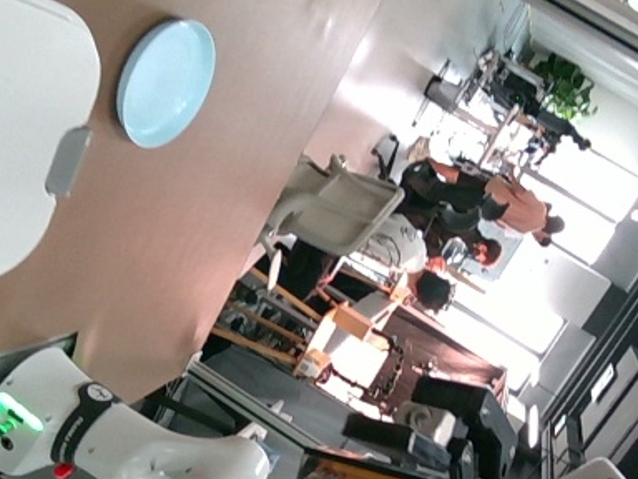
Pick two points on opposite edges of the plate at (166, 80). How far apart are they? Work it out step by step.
True size ≈ 18.0 cm
Edges: (135, 141), (194, 22)
Size in pixels = √((194 − 135)² + (141 − 22)²) = 133 px
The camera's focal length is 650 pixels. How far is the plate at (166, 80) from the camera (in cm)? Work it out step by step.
Distance = focal length × true size ÷ size in pixels = 650 × 18.0 ÷ 133 = 88.0 cm
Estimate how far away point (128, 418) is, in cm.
100.1
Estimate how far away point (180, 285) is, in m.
1.378
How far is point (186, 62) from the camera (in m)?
0.898
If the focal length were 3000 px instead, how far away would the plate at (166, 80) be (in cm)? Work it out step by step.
Distance = focal length × true size ÷ size in pixels = 3000 × 18.0 ÷ 133 = 406.0 cm
